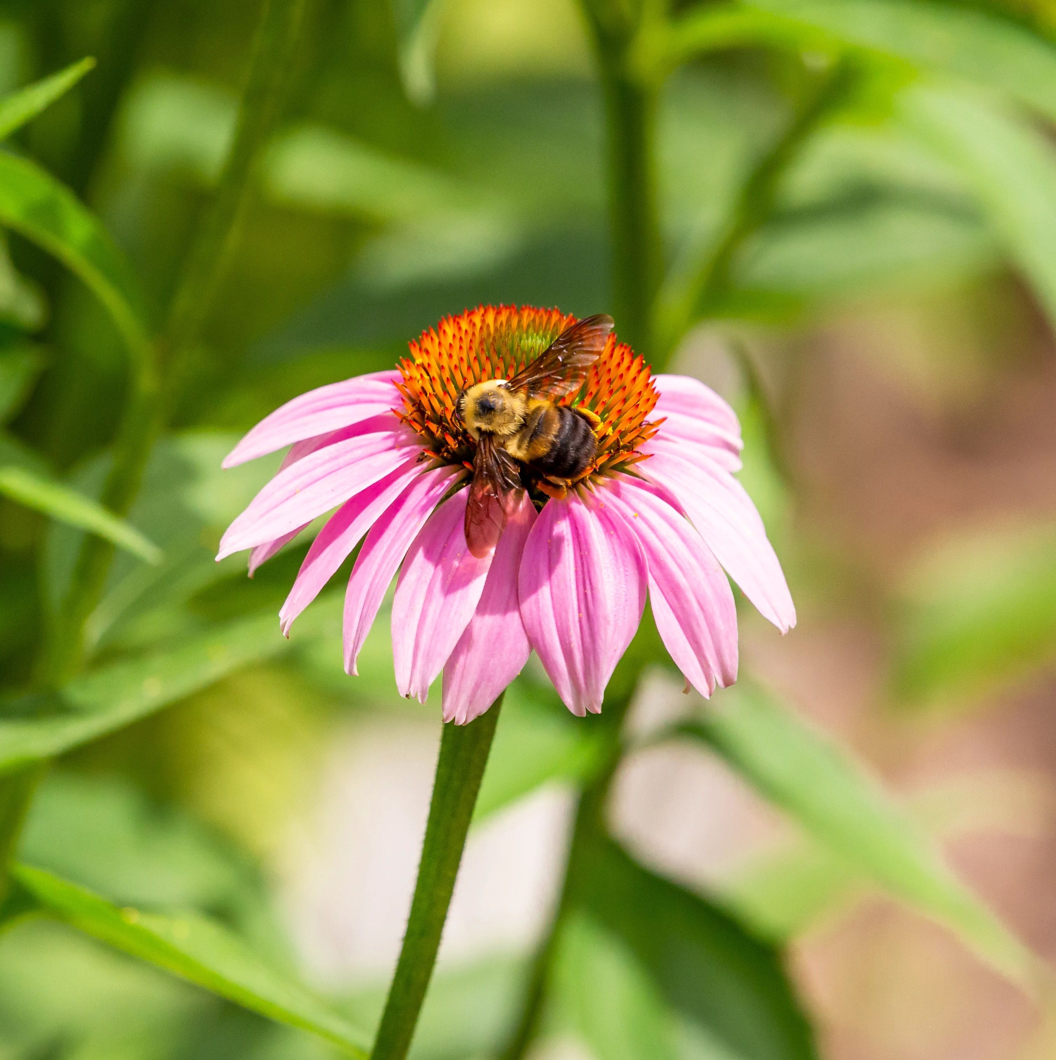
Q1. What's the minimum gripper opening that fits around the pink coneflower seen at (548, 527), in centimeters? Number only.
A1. 5.6

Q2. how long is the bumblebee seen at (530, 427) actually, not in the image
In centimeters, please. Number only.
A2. 2.8

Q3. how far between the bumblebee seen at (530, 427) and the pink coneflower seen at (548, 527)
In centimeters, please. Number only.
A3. 1.3

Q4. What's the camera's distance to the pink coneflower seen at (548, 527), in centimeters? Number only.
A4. 18.3

